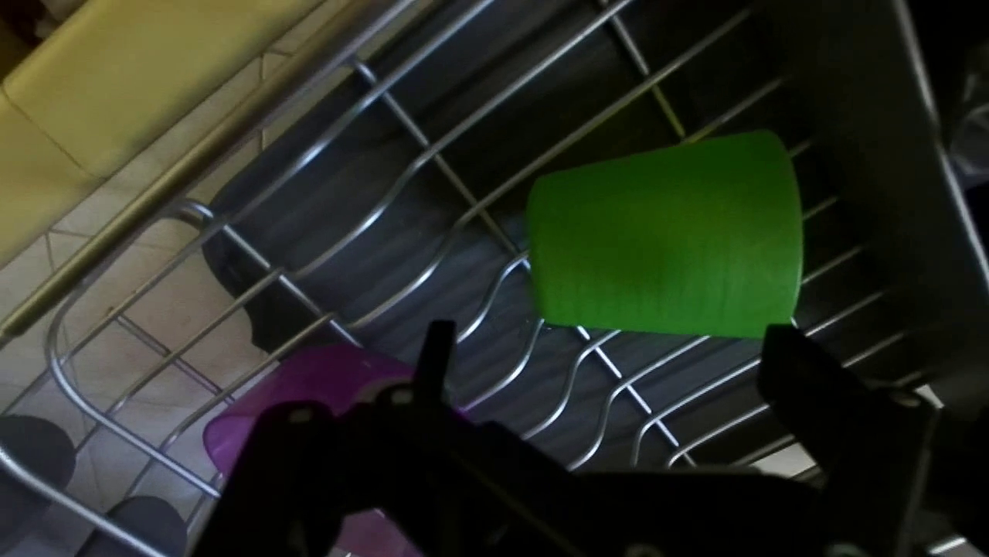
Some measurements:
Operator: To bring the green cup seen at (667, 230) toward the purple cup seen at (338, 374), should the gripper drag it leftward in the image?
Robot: Yes.
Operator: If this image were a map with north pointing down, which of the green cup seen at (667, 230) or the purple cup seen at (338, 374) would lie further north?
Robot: The purple cup.
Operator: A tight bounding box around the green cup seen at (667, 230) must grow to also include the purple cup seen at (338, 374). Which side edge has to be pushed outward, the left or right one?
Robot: Left.
